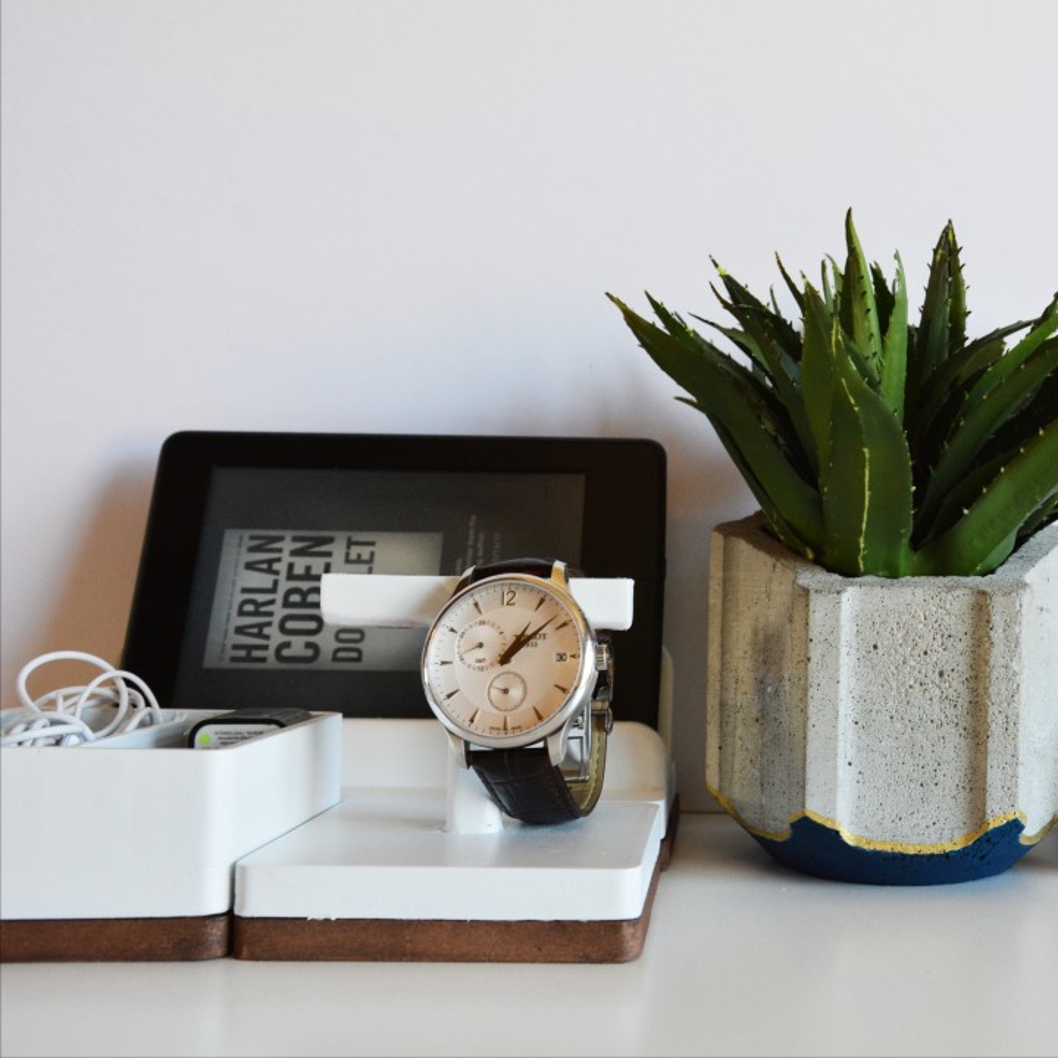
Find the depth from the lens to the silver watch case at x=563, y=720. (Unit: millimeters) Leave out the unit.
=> 500
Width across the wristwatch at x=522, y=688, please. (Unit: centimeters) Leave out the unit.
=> 4.6
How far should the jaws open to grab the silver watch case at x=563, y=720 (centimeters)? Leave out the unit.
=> 4.5
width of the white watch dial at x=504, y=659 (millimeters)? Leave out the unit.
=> 39
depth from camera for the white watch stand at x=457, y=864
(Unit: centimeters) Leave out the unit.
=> 48.1
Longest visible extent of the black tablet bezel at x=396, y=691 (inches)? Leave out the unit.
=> 6.4
